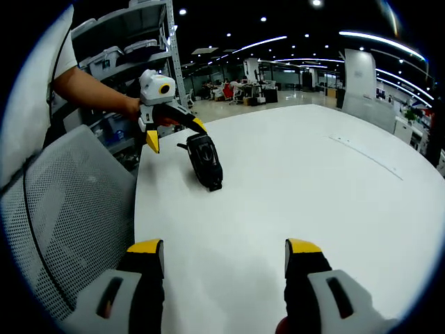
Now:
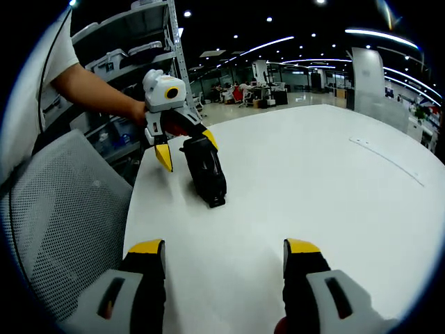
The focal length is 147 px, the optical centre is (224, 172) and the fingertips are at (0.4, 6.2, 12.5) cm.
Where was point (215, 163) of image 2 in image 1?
[214, 155]
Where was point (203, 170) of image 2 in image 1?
[205, 161]
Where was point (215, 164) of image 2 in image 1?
[214, 156]
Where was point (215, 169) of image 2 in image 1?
[214, 160]
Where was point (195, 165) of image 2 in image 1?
[197, 157]
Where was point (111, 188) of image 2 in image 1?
[116, 180]
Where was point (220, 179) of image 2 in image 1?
[217, 169]
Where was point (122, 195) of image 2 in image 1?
[127, 186]
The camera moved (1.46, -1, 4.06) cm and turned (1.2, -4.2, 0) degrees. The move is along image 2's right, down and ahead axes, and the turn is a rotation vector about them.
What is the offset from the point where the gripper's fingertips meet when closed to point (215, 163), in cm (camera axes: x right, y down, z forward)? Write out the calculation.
In image 1: (214, 155)
Lens distortion: too large to triangulate
Depth by eye ≈ 20.9 cm
Right of the camera = (x - centre x) · depth / focal length = (215 - 224) · 20.9 / 147 = -1.3 cm
Down from the camera = (y - centre y) · depth / focal length = (163 - 172) · 20.9 / 147 = -1.3 cm
Offset = (right, down, depth) - fingertips = (-1.3, -1.3, 20.9) - (0.4, 6.2, 12.5) = (-1.7, -7.5, 8.4) cm
If I closed now, would that point be between the fingertips? no
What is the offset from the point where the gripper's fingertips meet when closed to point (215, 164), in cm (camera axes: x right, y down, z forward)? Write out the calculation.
In image 1: (214, 156)
Lens distortion: too large to triangulate
Depth by eye ≈ 20.8 cm
Right of the camera = (x - centre x) · depth / focal length = (215 - 224) · 20.8 / 147 = -1.3 cm
Down from the camera = (y - centre y) · depth / focal length = (164 - 172) · 20.8 / 147 = -1.1 cm
Offset = (right, down, depth) - fingertips = (-1.3, -1.1, 20.8) - (0.4, 6.2, 12.5) = (-1.7, -7.3, 8.3) cm
If I closed now, would that point be between the fingertips? no
